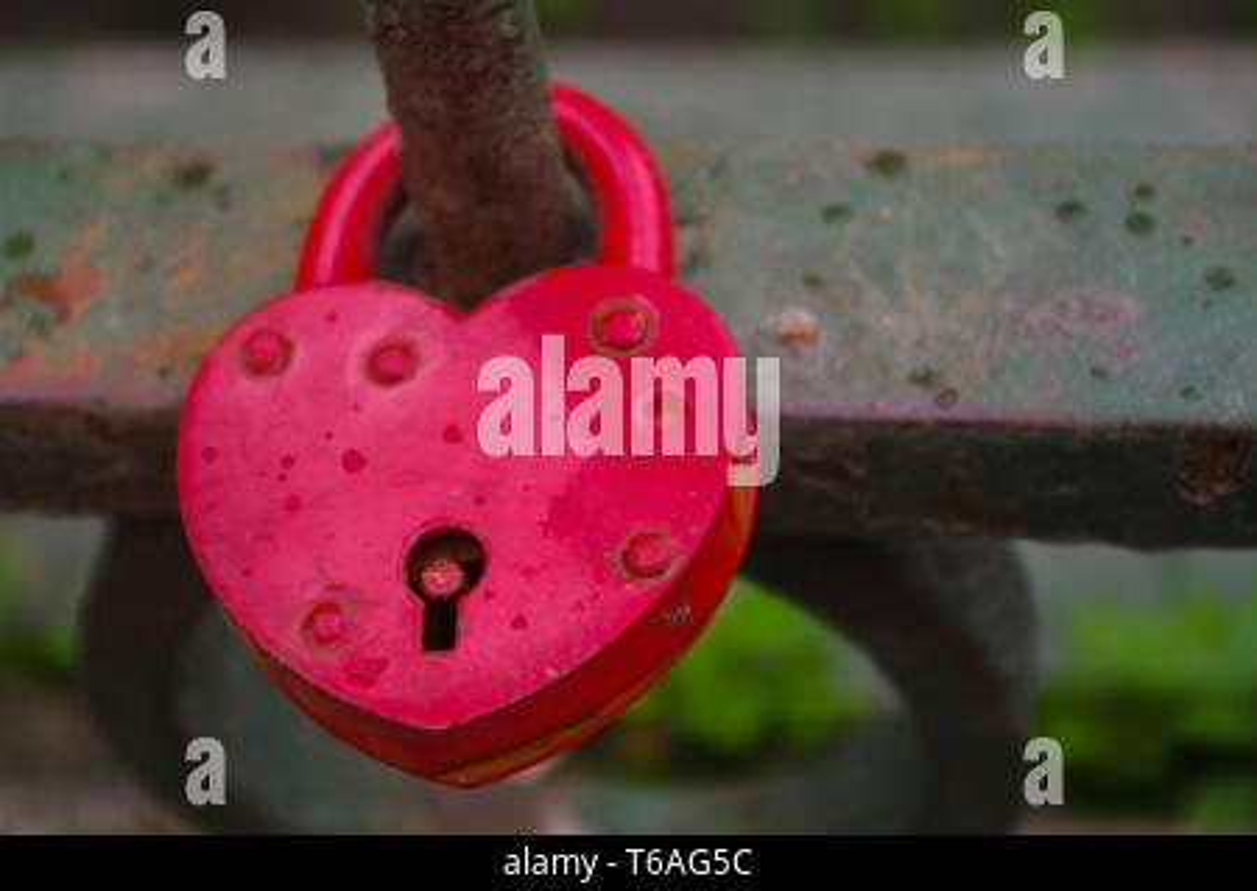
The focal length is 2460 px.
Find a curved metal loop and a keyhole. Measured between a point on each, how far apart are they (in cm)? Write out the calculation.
Curved metal loop: at (587, 143), depth ≈ 28.5 cm
Keyhole: at (442, 582), depth ≈ 24.5 cm
Gap across the image ≈ 5.0 cm
Depth gap = 28.5 − 24.5 = 4.0 cm
Total distance = √(gap across the image² + depth gap²) = √(5.0² + 4.0²) = 6.4 cm
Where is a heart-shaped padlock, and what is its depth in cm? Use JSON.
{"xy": [465, 495], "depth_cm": 24.8}
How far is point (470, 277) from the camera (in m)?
0.29
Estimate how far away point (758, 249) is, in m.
0.31
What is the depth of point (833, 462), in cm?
29.6
